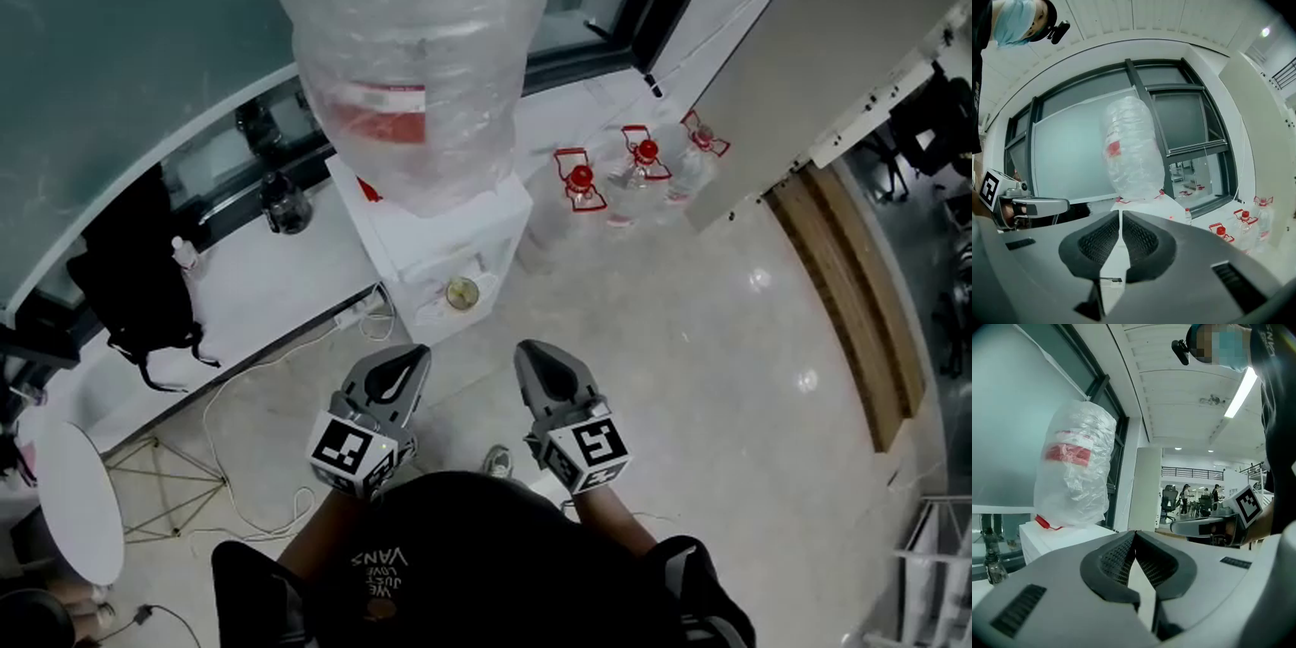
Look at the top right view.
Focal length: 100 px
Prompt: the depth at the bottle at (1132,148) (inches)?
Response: 13.7

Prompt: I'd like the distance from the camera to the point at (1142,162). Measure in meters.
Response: 0.333

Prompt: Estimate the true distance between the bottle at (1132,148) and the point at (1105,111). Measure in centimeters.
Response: 24.8

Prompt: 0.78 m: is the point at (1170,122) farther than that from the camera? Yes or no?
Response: Yes

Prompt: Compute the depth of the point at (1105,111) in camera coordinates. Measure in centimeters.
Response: 41.7

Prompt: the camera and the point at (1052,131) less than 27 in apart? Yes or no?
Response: No

